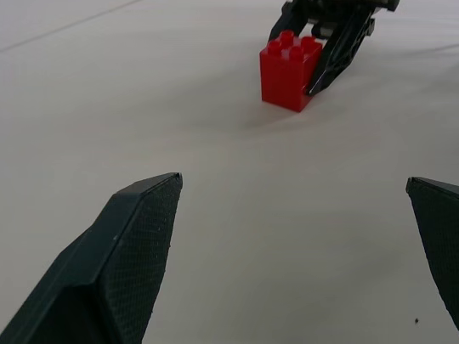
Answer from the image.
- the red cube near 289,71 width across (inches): 1.5
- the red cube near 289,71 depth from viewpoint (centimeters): 22.6
